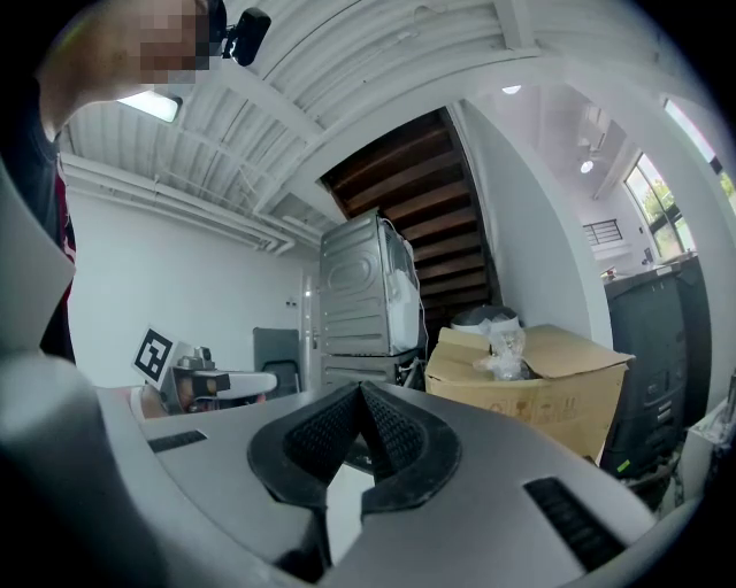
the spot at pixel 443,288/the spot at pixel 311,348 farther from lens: spot at pixel 311,348
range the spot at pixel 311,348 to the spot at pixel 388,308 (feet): 6.9
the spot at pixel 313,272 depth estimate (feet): 9.9
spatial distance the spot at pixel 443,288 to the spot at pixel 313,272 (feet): 7.0
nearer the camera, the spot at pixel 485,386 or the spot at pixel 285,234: spot at pixel 485,386
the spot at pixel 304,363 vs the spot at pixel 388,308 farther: spot at pixel 304,363
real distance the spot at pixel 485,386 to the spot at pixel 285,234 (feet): 7.9
